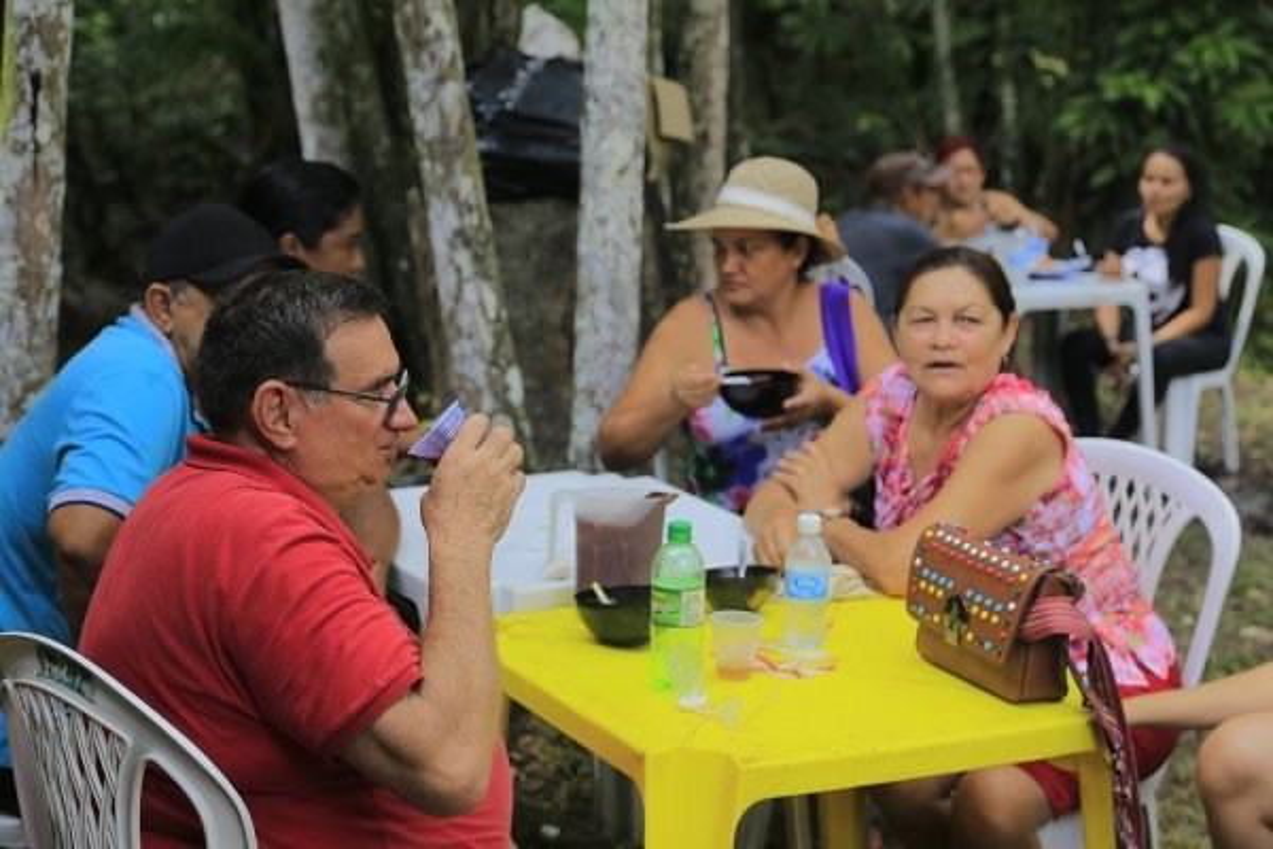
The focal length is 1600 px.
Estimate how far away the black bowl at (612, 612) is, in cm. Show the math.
Opposite edges: (575, 603), (650, 603)
True size ≈ 12.3 cm
Size in pixels = 650 - 575 = 75 px
Depth = focal length * true size / size in pixels = 1600 * 12.3 / 75 = 262.4 cm
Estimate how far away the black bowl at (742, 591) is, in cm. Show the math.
Opposite edges: (705, 587), (777, 587)
True size ≈ 12.5 cm
Size in pixels = 777 - 705 = 72 px
Depth = focal length * true size / size in pixels = 1600 * 12.5 / 72 = 277.8 cm
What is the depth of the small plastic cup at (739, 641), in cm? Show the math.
Opposite edges: (736, 610), (736, 679)
True size ≈ 10.6 cm
Size in pixels = 679 - 610 = 69 px
Depth = focal length * true size / size in pixels = 1600 * 10.6 / 69 = 245.8 cm
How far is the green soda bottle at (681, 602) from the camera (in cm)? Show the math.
Opposite edges: (679, 519), (679, 704)
True size ≈ 27.9 cm
Size in pixels = 704 - 519 = 185 px
Depth = focal length * true size / size in pixels = 1600 * 27.9 / 185 = 241.3 cm
